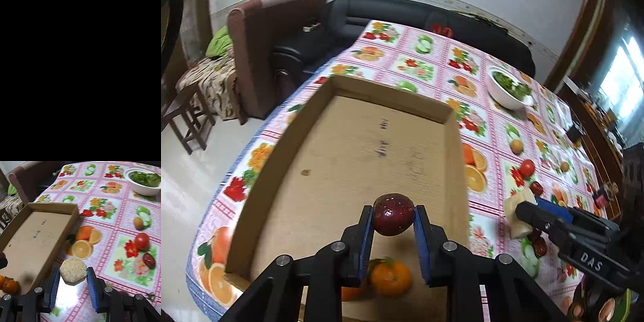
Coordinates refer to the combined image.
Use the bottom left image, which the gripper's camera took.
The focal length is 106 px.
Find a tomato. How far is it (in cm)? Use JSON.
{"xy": [142, 240], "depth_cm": 16.5}
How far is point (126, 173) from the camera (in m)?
0.272
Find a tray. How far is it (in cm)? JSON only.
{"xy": [38, 238], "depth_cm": 27.0}
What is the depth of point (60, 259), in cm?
22.1
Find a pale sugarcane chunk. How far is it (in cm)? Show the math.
Location: (73, 273)
Edge pixels: (62, 277), (85, 264)
Size in the image = sqrt((85 - 62)^2 + (277 - 264)^2) = 26 px
True size: about 3.0 cm
Depth = focal length * true size / size in the image = 106 * 3.0 / 26 = 12.2 cm
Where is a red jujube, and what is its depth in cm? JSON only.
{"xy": [149, 259], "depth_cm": 15.0}
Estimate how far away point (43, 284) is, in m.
0.084
